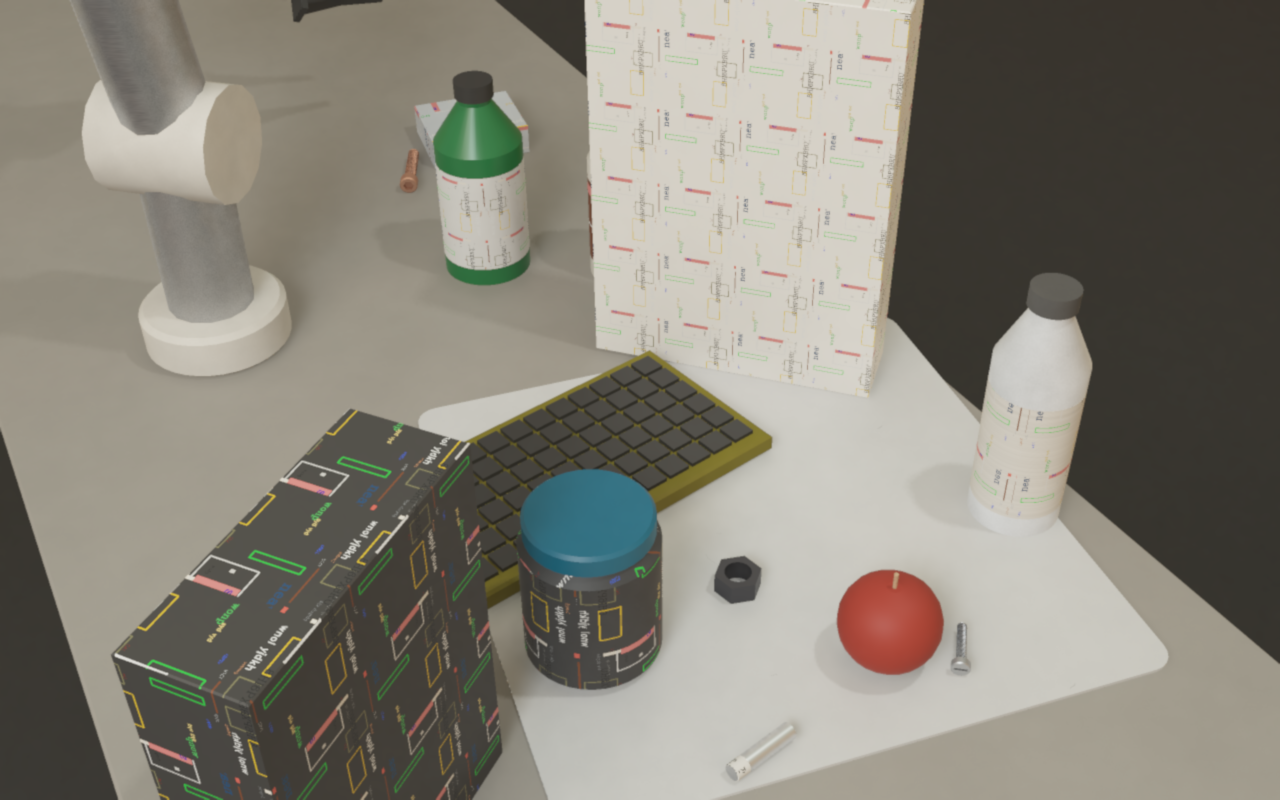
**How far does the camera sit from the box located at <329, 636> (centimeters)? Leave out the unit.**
58.2

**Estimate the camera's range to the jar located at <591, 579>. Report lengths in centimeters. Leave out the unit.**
77.0

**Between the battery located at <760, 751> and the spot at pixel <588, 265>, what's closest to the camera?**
battery located at <760, 751>

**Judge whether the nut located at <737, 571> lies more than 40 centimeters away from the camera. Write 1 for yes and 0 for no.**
1

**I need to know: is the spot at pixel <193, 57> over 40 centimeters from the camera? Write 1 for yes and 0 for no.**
1

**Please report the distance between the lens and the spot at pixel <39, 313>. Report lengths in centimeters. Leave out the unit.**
113.1

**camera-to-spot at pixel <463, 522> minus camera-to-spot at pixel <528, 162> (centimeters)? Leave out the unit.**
-64.1

